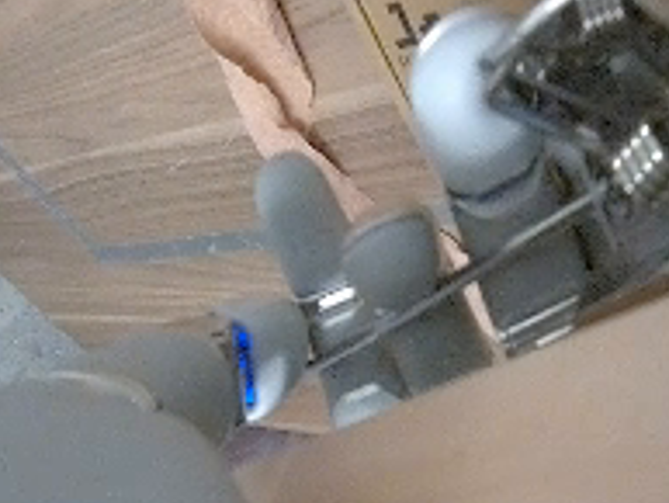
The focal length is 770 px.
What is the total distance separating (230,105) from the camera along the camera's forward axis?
48.2 cm

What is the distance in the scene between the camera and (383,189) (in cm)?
46.3

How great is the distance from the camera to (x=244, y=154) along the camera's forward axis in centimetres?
51.1

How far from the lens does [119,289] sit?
2.517ft

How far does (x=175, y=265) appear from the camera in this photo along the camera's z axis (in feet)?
2.205

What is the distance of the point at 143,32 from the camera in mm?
476

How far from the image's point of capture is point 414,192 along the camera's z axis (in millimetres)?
450
